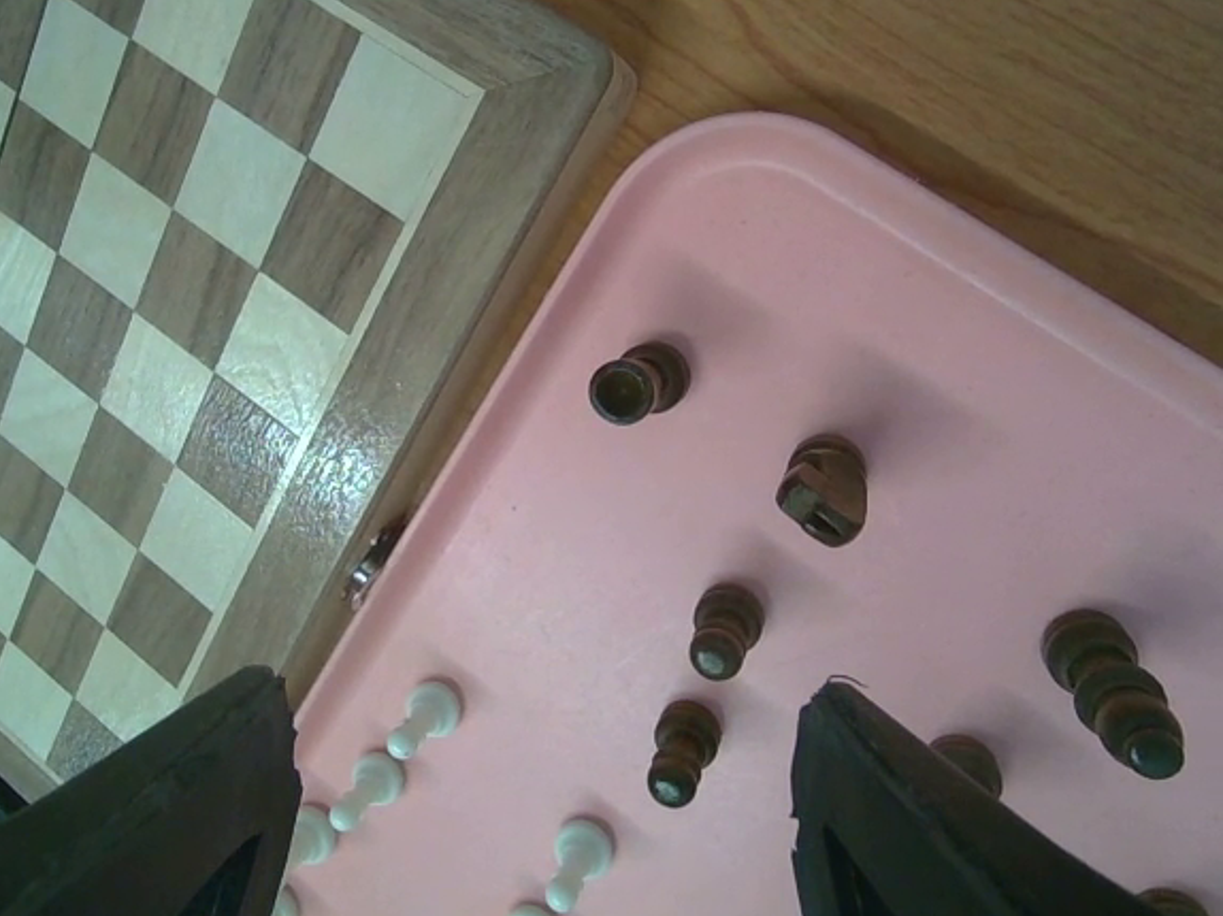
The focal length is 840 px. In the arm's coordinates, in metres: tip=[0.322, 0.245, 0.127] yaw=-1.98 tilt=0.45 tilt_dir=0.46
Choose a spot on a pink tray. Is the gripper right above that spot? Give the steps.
Pink tray: at (1036, 433)
Going straight down, the gripper lands at: (715, 498)
Error right in the image ≈ 0.066 m
Error up in the image ≈ 0.020 m
Image right, in the arm's axes = (cos(yaw), sin(yaw)) = (cos(-1.98), sin(-1.98)) = (-0.398, -0.917)
Image up, in the arm's axes = (-sin(yaw), cos(yaw)) = (0.917, -0.398)
Move = error right × image right + error up × image up = 0.066 × (-0.398, -0.917) + 0.020 × (0.917, -0.398) = (-0.008, -0.068) m
Goal = tip + move = (0.322, 0.245) + (-0.008, -0.068) = (0.314, 0.177) m
Length of the move = √((-0.008)² + (-0.068)²) = 0.068 m
Lined up (within 0.02 m)? 0.068 ≥ 0.02, so no
